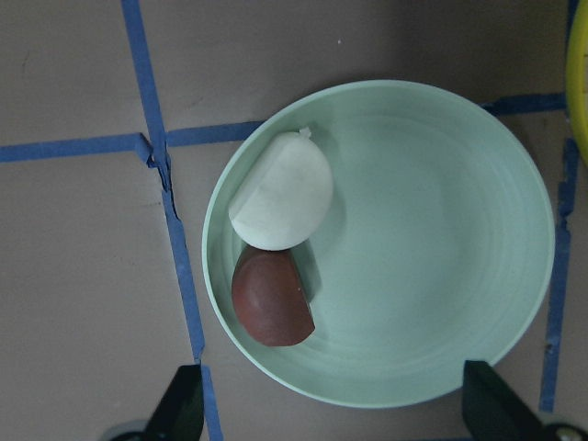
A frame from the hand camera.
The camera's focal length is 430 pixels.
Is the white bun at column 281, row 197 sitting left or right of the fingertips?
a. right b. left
b
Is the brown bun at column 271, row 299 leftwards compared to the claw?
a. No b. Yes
b
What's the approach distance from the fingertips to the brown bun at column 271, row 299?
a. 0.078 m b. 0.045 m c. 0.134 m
a
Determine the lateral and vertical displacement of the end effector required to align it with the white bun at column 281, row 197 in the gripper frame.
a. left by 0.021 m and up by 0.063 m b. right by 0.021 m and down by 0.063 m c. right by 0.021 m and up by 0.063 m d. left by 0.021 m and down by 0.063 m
a
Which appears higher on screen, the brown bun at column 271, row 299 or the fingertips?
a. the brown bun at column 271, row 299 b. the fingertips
a
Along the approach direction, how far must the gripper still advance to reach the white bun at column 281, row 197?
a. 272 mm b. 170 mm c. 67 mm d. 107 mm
c
